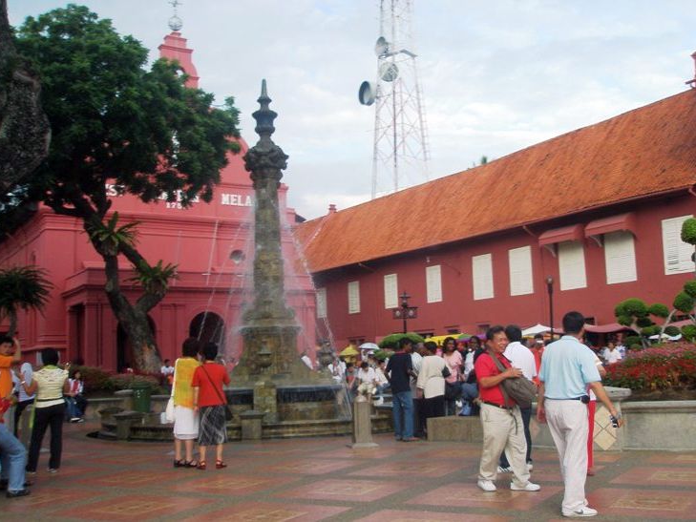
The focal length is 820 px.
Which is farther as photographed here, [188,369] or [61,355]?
[61,355]

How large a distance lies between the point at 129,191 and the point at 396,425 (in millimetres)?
17448

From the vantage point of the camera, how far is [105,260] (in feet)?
88.5

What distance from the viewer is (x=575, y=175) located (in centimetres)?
3052

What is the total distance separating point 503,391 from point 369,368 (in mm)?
9105

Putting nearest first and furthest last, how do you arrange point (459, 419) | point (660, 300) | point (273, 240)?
point (459, 419) < point (273, 240) < point (660, 300)

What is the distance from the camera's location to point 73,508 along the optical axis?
787 cm

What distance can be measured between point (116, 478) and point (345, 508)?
3738 mm

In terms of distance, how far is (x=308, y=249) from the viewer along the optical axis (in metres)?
45.2

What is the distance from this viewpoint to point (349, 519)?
6.80 metres

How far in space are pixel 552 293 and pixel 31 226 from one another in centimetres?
2162

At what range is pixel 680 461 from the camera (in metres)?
9.33

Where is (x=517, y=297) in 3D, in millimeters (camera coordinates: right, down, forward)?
(6405, 1368, 30956)

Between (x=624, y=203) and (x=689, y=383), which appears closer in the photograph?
(x=689, y=383)

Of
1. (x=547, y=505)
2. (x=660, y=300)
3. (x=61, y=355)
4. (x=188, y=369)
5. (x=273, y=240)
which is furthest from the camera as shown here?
(x=61, y=355)

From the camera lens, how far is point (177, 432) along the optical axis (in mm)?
10125

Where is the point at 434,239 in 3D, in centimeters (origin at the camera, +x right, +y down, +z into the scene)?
(368, -93, 3475)

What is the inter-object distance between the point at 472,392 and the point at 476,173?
25.3 m

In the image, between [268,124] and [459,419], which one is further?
[268,124]

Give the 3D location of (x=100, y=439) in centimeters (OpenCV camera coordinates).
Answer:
(-472, 341, 1562)

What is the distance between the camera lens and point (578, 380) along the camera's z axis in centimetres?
682

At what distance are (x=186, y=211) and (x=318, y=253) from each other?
993cm

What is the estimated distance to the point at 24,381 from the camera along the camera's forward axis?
1030 cm
